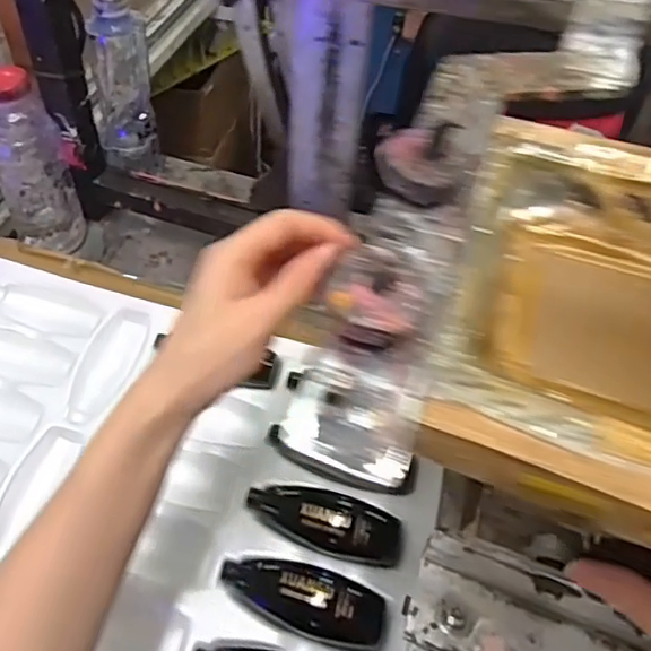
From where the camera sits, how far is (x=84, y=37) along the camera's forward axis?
554 millimetres

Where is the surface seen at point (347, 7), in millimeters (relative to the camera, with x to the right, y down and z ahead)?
(14, -201, 403)

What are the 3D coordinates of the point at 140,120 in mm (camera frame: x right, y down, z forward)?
(-185, -205, 630)

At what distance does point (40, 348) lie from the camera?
563mm

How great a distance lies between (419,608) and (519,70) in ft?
0.83

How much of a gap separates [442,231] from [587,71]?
5.20 inches

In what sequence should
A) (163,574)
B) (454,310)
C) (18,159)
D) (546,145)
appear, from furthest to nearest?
(18,159) > (163,574) > (546,145) > (454,310)

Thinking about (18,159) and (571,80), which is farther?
(18,159)

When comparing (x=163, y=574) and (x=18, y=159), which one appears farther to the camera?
(x=18, y=159)

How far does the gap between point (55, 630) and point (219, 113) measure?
1.24m

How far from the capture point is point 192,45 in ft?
4.25

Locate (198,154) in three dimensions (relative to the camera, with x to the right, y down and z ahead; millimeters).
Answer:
(-285, -384, 1435)

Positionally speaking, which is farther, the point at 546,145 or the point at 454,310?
the point at 546,145

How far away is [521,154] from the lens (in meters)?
0.29

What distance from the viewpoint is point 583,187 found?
291mm

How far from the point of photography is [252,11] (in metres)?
0.52

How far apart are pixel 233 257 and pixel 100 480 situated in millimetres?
123

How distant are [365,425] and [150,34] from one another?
99.0 cm

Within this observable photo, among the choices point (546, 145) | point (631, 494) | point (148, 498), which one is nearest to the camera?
point (631, 494)

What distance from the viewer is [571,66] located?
32.0 cm

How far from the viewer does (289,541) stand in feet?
1.60

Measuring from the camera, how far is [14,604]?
12.57 inches

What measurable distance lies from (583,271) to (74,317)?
0.45 metres
